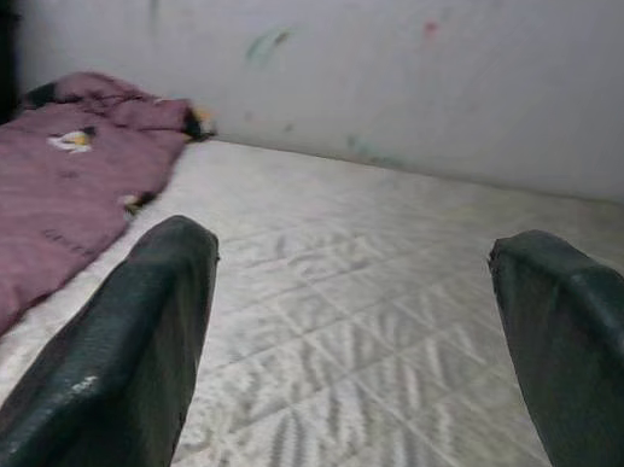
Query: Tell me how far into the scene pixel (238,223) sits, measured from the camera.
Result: Somewhere near 1006 mm.
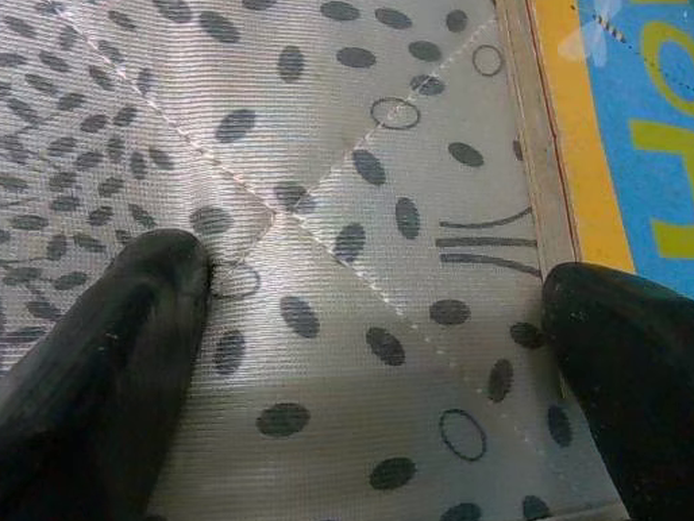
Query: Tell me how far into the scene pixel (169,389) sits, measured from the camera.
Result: Somewhere near 81 mm.
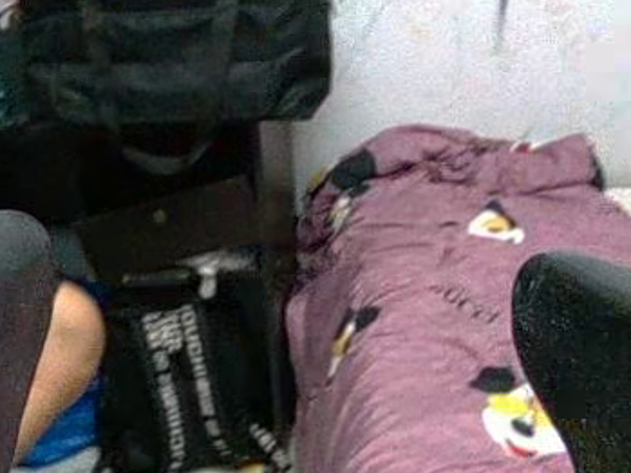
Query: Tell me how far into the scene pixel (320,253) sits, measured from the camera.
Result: Somewhere near 1304 mm.
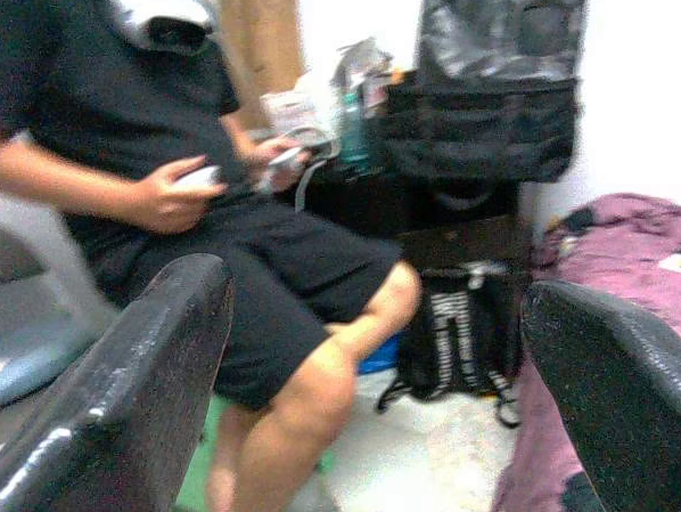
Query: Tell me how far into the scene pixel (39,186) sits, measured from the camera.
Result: Somewhere near 677 mm.
